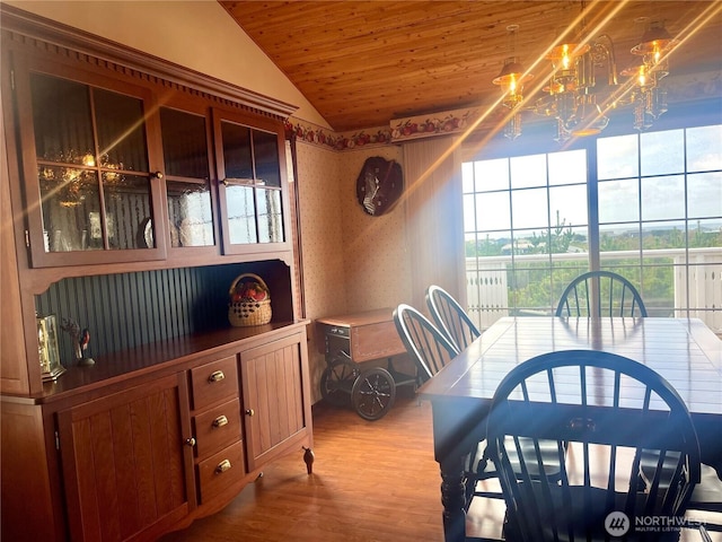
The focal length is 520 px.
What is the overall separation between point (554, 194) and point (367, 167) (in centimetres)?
149

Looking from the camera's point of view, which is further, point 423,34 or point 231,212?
point 423,34

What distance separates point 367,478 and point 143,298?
1.44 m

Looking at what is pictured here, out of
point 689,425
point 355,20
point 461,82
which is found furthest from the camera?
point 461,82

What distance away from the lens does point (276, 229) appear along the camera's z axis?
9.10ft

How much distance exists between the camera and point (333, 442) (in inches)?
127

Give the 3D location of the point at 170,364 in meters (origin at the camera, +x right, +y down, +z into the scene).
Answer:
(-0.74, 0.36, 2.01)

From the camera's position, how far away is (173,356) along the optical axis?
207 cm

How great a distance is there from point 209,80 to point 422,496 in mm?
2158

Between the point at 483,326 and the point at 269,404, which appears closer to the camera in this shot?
the point at 269,404

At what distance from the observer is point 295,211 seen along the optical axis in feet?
12.2

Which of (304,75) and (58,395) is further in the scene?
(304,75)

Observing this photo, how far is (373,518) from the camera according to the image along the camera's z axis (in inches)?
90.7

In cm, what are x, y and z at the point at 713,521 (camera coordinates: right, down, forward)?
(140, 99, 205)

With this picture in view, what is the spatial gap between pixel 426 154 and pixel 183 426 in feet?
9.07

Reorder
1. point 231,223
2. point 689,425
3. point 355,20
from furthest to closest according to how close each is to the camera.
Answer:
1. point 355,20
2. point 231,223
3. point 689,425

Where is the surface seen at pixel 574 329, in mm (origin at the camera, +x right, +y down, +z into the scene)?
(1004, 273, 2426)

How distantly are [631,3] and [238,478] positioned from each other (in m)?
3.12

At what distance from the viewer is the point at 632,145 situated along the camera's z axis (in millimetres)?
3643

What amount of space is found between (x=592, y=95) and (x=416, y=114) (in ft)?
6.99

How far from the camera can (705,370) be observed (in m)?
1.65

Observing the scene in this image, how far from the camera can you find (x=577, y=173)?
3799mm

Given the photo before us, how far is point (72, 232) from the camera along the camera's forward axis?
70.5 inches
